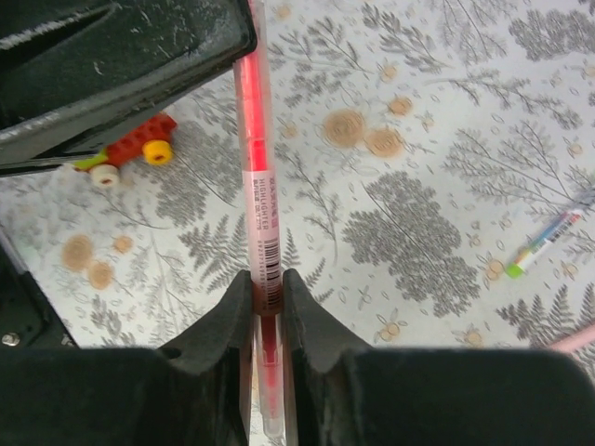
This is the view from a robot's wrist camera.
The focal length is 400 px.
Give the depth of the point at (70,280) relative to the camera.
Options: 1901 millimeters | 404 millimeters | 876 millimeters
404 millimeters
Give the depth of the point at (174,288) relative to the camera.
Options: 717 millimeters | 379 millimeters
379 millimeters
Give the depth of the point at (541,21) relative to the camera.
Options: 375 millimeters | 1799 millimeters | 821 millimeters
375 millimeters
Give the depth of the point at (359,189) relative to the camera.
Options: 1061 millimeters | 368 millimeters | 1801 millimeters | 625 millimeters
368 millimeters
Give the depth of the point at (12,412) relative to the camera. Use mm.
29 millimeters.
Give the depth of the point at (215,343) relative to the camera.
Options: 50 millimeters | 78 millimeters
78 millimeters
